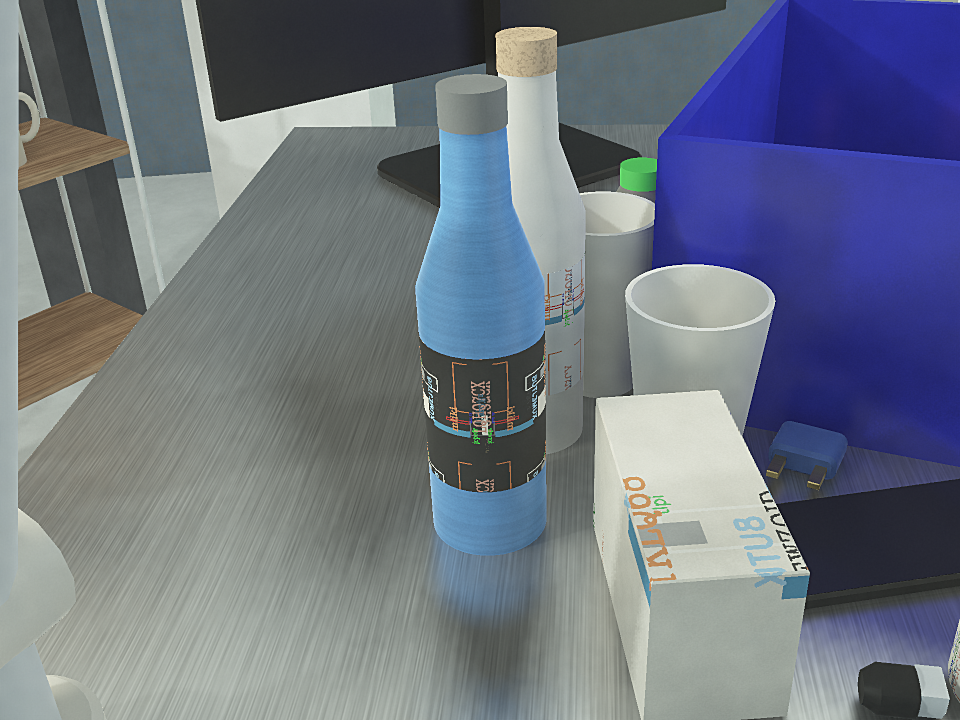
- How much distance separates the camera from the bottle @ column 482, row 335 (m)? Tell me briefly.
- 0.46 m.
- what is distance of the monitor @ column 400, row 47 to the camera
(Unit: m) Tell me briefly.
- Around 0.88 m.
- Find which of the cup @ column 698, row 349 and the point at column 339, row 300 lies farther from the camera. Answer in a sentence.
- That's the point at column 339, row 300.
